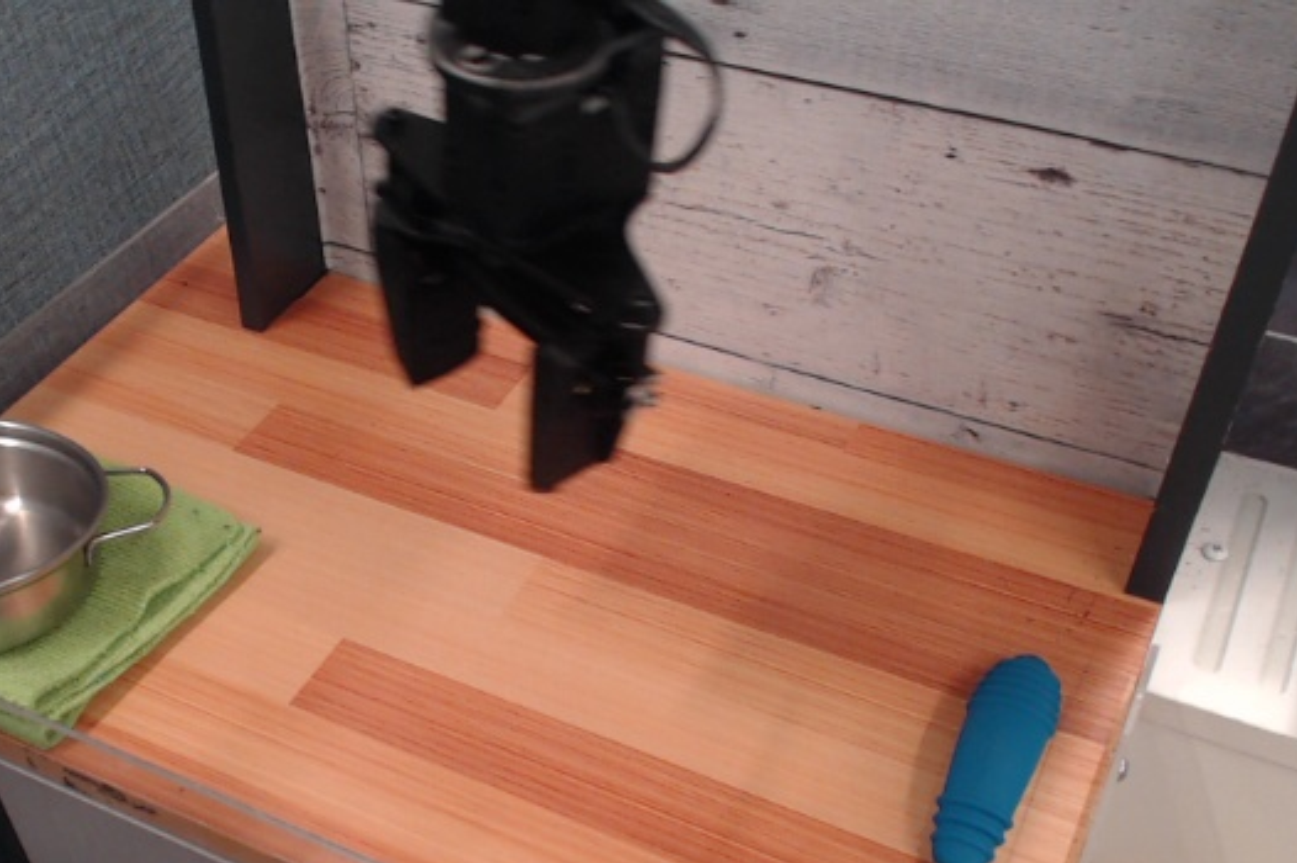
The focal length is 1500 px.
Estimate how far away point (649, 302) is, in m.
0.34
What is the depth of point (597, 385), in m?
0.36
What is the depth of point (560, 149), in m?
0.34
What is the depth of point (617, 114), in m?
0.34
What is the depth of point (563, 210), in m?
0.35
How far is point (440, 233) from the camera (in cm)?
38.4
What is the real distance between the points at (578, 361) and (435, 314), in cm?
7.4
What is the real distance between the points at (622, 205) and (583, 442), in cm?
6.1
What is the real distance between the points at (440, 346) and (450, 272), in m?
0.04
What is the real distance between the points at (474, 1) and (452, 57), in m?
0.01
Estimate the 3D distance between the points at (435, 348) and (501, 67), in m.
0.11
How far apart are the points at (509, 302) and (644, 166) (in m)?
0.05
